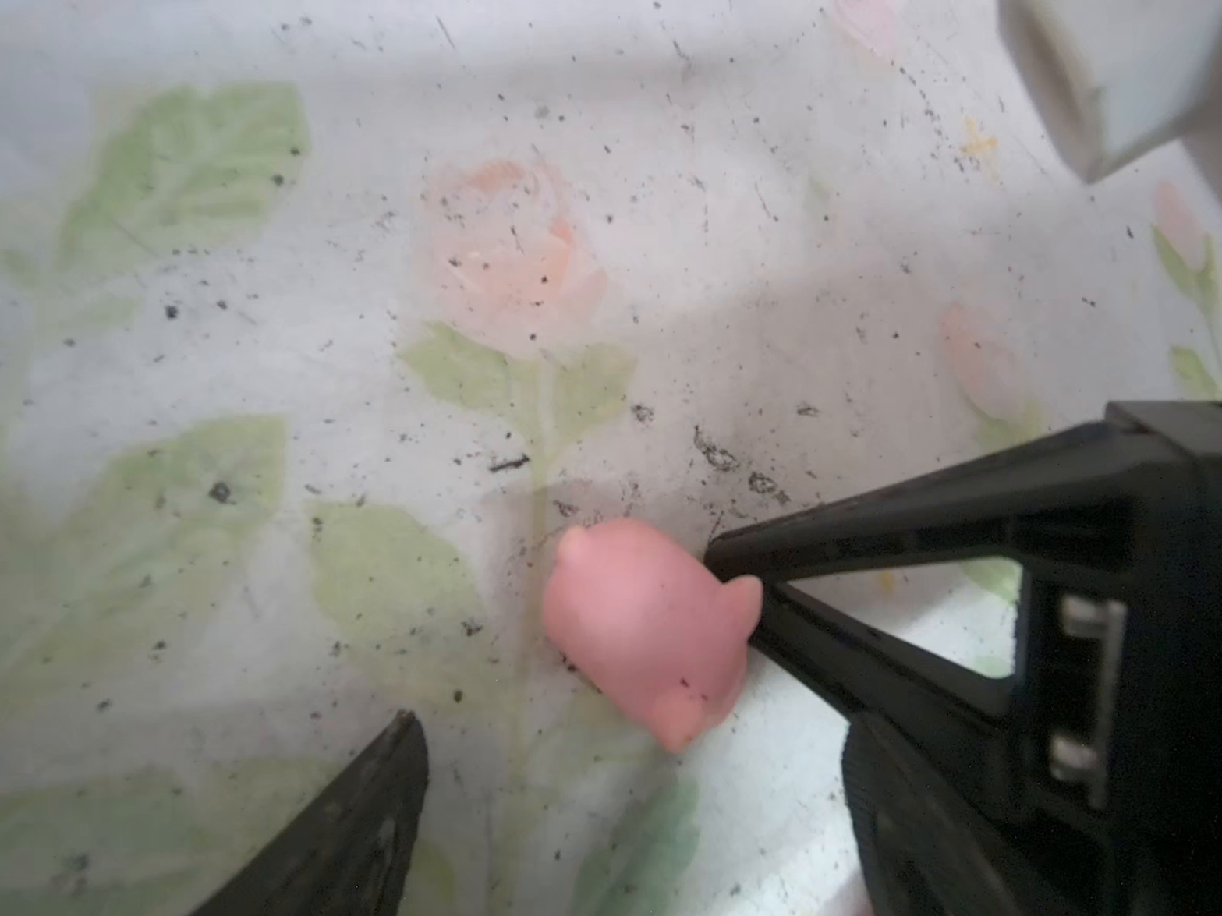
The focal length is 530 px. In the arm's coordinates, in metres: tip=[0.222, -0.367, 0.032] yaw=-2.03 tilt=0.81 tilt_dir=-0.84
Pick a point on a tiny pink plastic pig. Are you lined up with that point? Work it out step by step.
Tiny pink plastic pig: at (645, 621)
Going straight down, the gripper lands at: (600, 731)
Offset right in the image: about 0.001 m
Offset up in the image: about 0.021 m
Image right, in the arm's axes = (cos(yaw), sin(yaw)) = (cos(-2.03), sin(-2.03)) = (-0.443, -0.896)
Image up, in the arm's axes = (-sin(yaw), cos(yaw)) = (0.896, -0.443)
Move = offset right * image right + offset up * image up = 0.001 * (-0.443, -0.896) + 0.021 * (0.896, -0.443) = (0.018, -0.010) m
Target = tip + move = (0.222, -0.367) + (0.018, -0.010) = (0.240, -0.377) m
Length of the move = sqrt(0.018^2 + (-0.010)^2) = 0.021 m
Lined up (within 0.02 m)? 0.021 >= 0.02, so no
